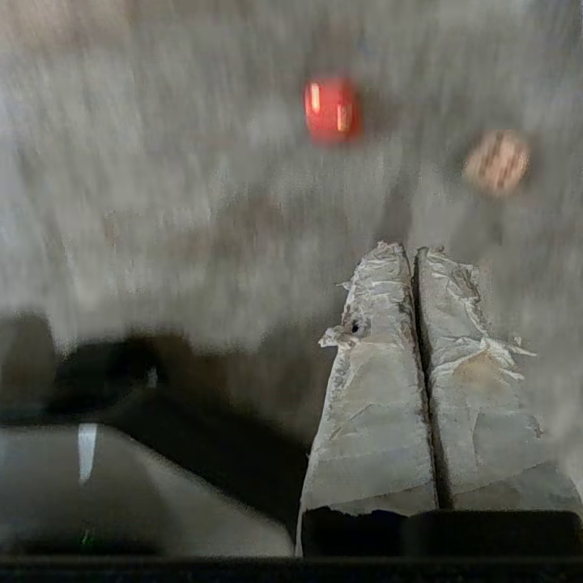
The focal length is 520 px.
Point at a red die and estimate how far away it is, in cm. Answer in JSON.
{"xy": [329, 95], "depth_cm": 49.4}
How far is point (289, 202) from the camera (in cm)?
57.3
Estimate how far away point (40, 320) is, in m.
0.638
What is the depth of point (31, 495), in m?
0.385
